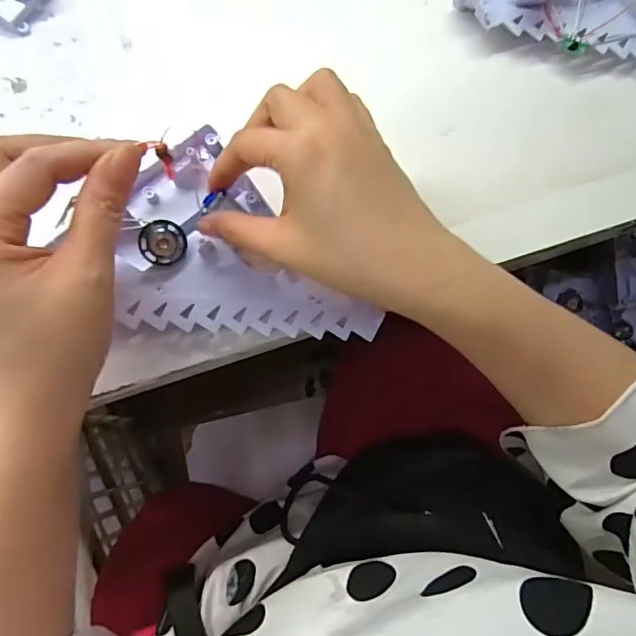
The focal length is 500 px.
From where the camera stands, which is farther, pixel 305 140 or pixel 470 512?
pixel 470 512

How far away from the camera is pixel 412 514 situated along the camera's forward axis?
1.161 ft

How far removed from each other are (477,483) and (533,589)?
0.134m

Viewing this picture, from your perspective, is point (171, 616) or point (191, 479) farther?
point (191, 479)

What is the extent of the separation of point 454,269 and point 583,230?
136 mm

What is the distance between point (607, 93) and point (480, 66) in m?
0.090

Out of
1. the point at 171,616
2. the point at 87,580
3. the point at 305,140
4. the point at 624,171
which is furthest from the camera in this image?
the point at 87,580

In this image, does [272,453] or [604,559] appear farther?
[272,453]

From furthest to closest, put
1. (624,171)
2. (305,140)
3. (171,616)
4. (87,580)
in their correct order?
(87,580), (171,616), (624,171), (305,140)

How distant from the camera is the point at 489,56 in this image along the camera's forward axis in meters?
0.338

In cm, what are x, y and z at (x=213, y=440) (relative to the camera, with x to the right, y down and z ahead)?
(-11.8, 13.9, 58.8)

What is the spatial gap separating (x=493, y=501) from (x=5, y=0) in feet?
1.568

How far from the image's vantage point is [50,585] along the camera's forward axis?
26.3 cm

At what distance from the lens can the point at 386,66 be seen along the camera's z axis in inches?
13.01

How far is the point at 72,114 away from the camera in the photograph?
0.338 m

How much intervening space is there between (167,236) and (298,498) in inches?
9.96

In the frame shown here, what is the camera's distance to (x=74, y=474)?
0.254 metres

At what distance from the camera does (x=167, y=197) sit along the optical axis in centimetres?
30.1

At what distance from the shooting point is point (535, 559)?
1.055 ft

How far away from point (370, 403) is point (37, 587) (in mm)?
325

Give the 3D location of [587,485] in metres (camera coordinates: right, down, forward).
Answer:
(0.157, 0.098, 0.286)

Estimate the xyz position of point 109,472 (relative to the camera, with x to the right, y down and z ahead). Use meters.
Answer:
(-0.303, 0.225, 0.766)

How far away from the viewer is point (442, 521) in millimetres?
345
